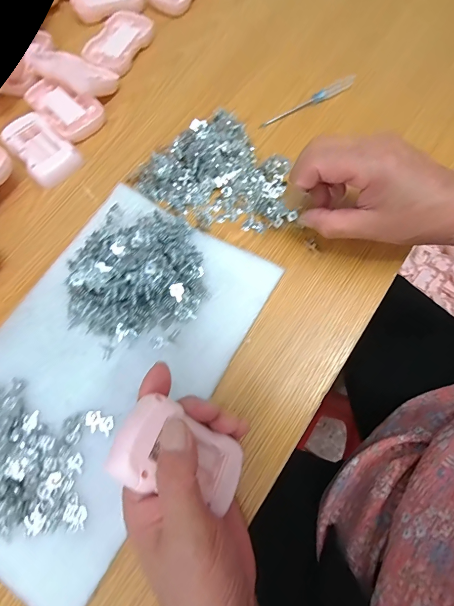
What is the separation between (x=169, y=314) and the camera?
0.929 ft

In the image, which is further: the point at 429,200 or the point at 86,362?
the point at 86,362

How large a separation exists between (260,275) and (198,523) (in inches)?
7.64

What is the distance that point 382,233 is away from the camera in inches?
10.18

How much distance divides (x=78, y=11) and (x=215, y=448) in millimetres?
539

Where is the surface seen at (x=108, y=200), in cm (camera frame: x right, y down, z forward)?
(-11.6, -10.1, 32.5)

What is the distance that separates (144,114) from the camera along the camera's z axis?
37.9 centimetres

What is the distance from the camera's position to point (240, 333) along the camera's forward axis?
0.29 m

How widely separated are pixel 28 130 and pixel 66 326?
8.88 inches

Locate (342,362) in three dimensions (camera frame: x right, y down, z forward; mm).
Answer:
(98, 51, 281)

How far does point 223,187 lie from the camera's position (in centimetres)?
33.3

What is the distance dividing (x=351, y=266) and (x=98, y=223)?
0.24 meters

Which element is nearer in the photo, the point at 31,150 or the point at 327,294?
the point at 327,294

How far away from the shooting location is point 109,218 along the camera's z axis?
31.7 centimetres

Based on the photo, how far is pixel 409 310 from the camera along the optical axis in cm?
54.3

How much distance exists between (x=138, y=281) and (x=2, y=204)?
0.632ft

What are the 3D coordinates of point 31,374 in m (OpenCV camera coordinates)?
(-0.163, 0.060, 0.277)

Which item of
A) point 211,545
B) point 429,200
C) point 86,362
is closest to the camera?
point 211,545

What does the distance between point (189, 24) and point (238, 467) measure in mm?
512

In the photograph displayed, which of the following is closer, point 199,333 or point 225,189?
point 199,333

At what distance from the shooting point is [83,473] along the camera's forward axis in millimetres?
255

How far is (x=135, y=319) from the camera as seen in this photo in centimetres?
27.7

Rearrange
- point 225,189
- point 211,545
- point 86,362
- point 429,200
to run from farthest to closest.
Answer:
point 225,189 > point 86,362 > point 429,200 > point 211,545
